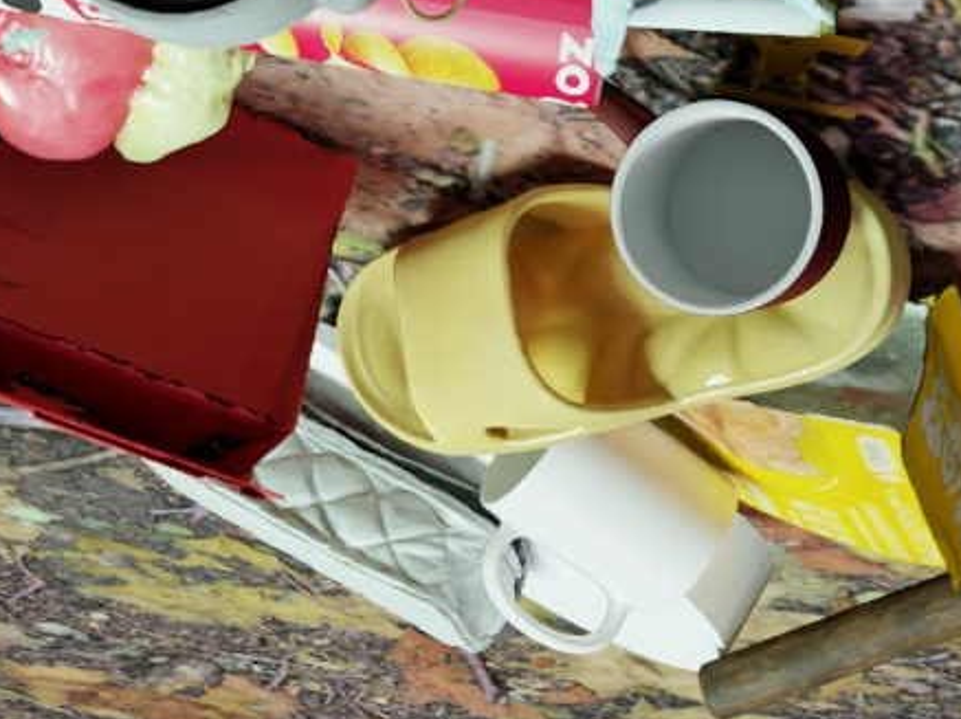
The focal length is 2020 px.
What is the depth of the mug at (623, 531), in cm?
90.1
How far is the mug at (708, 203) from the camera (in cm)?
71.8
